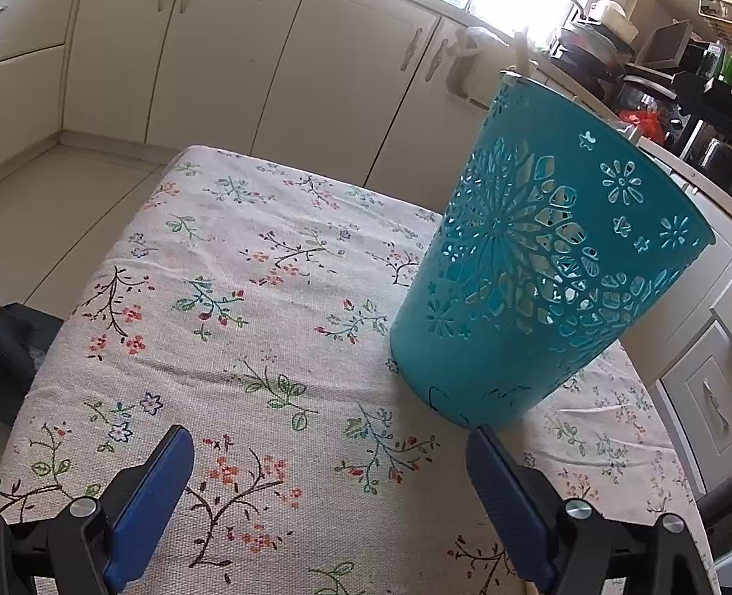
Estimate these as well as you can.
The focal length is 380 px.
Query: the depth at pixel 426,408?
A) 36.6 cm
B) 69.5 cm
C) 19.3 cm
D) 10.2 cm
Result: C
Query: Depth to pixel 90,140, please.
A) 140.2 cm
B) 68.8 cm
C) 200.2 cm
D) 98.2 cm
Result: D
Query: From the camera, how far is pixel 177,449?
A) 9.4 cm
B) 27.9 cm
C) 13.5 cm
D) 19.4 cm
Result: A
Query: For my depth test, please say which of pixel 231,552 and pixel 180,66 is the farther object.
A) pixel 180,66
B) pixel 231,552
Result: A
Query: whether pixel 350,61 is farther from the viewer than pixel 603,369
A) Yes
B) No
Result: A
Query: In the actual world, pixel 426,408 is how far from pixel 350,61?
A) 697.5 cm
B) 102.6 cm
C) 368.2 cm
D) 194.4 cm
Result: B
